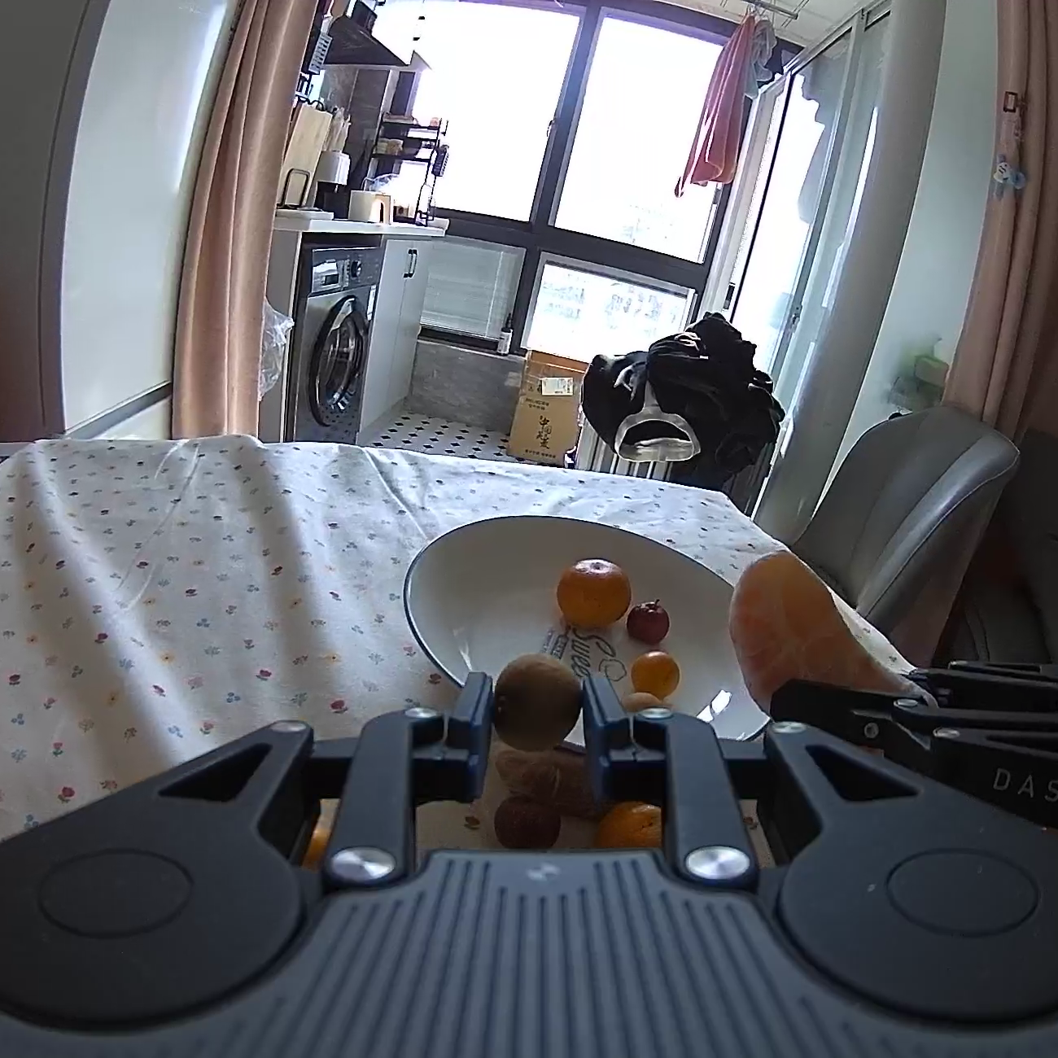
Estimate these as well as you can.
In a depth image where larger numbers mean farther from the camera, which would have the smaller value, the round brown fruit at (535, 696) or the small orange fruit at (594, 592)?
A) the round brown fruit B) the small orange fruit
A)
To push the floral cloth at (106, 611) off the nearer of the photo's left and right edges, which side of it do I poke, right or left?
A) right B) left
A)
